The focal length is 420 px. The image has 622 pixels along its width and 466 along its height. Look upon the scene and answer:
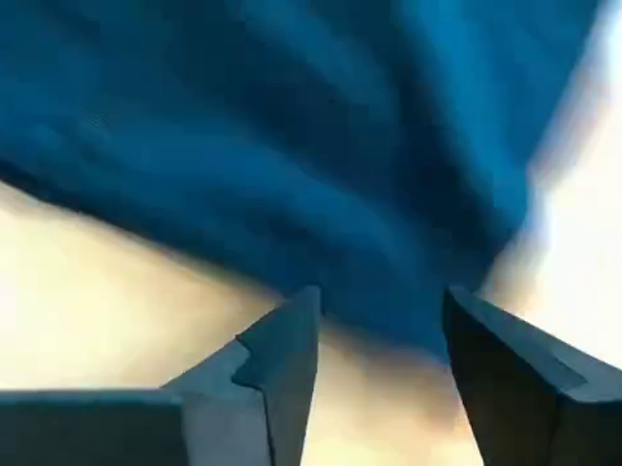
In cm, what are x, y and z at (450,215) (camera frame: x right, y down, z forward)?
(4.4, -0.5, 12.9)

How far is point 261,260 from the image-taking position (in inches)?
4.63

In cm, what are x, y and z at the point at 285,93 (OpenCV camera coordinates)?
(-0.7, -3.8, 11.7)

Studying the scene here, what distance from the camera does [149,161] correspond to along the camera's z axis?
4.32 inches

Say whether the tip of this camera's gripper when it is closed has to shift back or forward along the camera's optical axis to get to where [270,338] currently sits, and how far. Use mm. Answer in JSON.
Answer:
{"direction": "back", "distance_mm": 34}

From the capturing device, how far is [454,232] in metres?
0.130

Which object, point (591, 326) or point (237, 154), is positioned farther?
point (591, 326)

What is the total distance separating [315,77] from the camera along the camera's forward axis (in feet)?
0.382

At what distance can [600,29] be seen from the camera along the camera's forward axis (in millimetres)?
138

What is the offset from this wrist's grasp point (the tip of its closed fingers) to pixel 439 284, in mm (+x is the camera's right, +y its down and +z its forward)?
(21, -3, 23)

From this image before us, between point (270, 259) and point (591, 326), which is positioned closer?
point (270, 259)

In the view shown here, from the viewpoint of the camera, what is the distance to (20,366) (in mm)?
106

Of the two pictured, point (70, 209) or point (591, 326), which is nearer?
point (70, 209)

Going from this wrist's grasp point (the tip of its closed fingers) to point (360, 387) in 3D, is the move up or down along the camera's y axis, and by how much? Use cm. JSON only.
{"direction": "down", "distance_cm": 2.8}

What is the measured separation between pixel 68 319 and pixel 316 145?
7.8 centimetres

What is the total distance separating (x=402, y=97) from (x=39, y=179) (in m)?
0.096

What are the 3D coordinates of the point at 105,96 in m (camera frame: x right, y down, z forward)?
(-0.051, -0.034, 0.110)

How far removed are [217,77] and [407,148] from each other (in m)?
0.057

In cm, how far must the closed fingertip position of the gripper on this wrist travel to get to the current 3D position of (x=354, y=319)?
1.9

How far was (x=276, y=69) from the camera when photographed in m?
0.114

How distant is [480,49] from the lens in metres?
0.129

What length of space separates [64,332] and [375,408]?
0.088m

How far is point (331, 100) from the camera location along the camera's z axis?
0.390 feet

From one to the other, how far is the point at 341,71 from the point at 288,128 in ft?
0.072

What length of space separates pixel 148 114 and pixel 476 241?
103 millimetres
